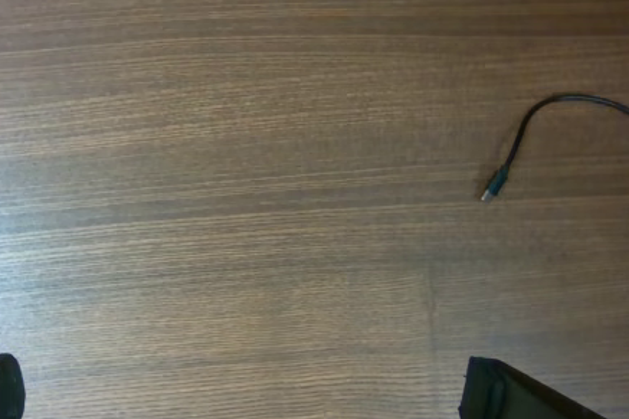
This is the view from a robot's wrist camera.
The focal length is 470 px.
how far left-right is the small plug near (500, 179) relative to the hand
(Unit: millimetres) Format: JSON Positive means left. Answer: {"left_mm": -172}
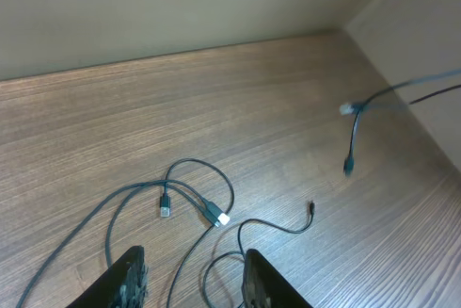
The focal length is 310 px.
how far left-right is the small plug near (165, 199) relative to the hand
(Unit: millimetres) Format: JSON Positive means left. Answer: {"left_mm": 48}
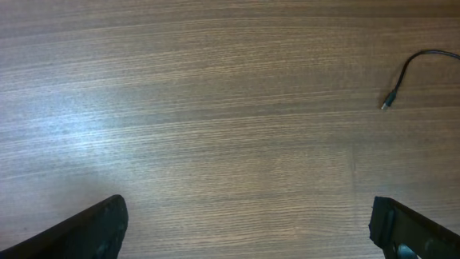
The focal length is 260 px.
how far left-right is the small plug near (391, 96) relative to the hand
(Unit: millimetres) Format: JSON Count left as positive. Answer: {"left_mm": -171}
